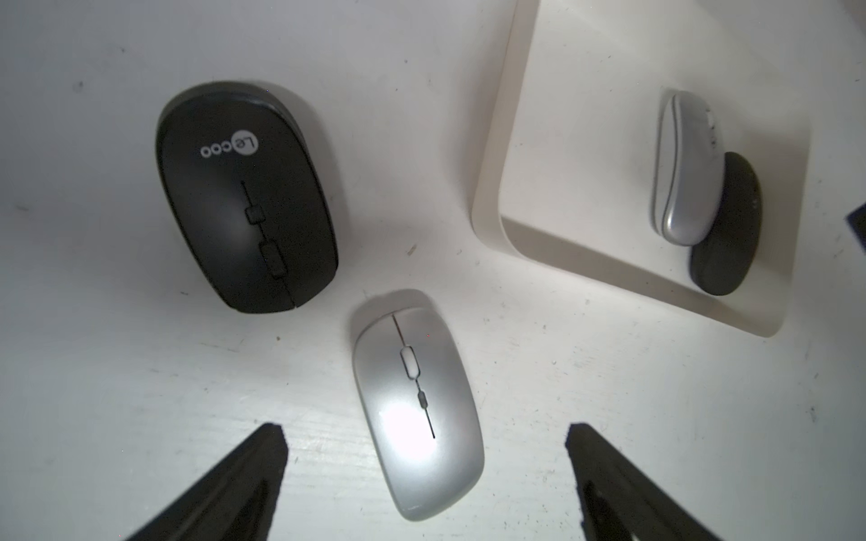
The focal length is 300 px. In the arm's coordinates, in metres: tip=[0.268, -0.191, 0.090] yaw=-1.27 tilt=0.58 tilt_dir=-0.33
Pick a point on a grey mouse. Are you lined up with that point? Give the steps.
Grey mouse: pixel (410, 376)
Going straight down, the gripper lands at: (384, 371)
Gap right in the picture: about 0.014 m
Gap up in the picture: about -0.003 m
Picture right, in the arm's axes = (cos(yaw), sin(yaw)) = (cos(-1.27), sin(-1.27)) = (0.296, -0.955)
Picture up, in the arm's axes = (-sin(yaw), cos(yaw)) = (0.955, 0.296)
Move = gap right * picture right + gap up * picture up = 0.014 * (0.296, -0.955) + (-0.003) * (0.955, 0.296) = (0.001, -0.014) m
Goal = tip + move = (0.268, -0.191) + (0.001, -0.014) = (0.269, -0.205) m
Distance to move = sqrt(0.001^2 + (-0.014)^2) = 0.014 m
Lined up (within 0.02 m)? 0.014 < 0.02, so yes
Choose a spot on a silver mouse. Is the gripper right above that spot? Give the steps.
Silver mouse: pixel (690, 173)
Going straight down, the gripper lands at: (384, 371)
Gap right in the picture: about 0.223 m
Gap up in the picture: about 0.111 m
Picture right, in the arm's axes = (cos(yaw), sin(yaw)) = (cos(-1.27), sin(-1.27)) = (0.296, -0.955)
Picture up, in the arm's axes = (-sin(yaw), cos(yaw)) = (0.955, 0.296)
Move = gap right * picture right + gap up * picture up = 0.223 * (0.296, -0.955) + 0.111 * (0.955, 0.296) = (0.172, -0.180) m
Goal = tip + move = (0.268, -0.191) + (0.172, -0.180) = (0.440, -0.371) m
Distance to move = sqrt(0.172^2 + (-0.180)^2) = 0.249 m
Lined up (within 0.02 m)? 0.249 >= 0.02, so no
